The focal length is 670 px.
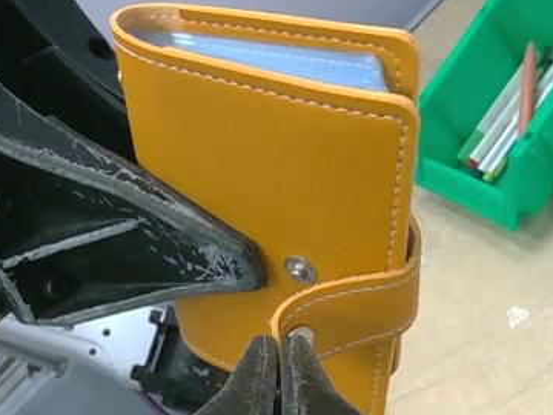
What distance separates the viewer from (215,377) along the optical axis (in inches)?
20.50

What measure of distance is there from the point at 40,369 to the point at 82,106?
787mm

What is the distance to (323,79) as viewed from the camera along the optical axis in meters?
0.141

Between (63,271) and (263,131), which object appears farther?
(63,271)

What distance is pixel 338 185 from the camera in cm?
14.4

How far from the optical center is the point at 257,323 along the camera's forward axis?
0.183 m

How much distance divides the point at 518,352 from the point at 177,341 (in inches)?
10.34

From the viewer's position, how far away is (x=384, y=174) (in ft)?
0.449

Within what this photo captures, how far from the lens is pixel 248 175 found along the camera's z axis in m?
0.155

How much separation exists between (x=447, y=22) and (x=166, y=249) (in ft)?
2.011

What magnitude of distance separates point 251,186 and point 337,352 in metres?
0.044

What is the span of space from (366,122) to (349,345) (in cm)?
5.5

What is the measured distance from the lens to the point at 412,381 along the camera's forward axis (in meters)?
0.538

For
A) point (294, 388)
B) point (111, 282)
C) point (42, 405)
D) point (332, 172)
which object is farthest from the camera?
point (42, 405)

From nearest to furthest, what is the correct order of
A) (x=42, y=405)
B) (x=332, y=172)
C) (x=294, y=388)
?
(x=294, y=388)
(x=332, y=172)
(x=42, y=405)

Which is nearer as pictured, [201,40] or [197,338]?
[201,40]

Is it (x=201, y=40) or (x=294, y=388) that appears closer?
(x=294, y=388)

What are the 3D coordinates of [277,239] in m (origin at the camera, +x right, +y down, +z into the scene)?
(0.000, 0.008, 0.161)

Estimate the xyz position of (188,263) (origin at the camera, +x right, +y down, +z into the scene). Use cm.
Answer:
(-2.3, 1.5, 17.4)

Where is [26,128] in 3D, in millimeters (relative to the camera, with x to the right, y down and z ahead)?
(-63, -20, 173)

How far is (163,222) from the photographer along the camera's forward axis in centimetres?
17.0

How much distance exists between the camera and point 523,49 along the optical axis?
599 millimetres

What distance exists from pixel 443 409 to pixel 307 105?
43.2 cm
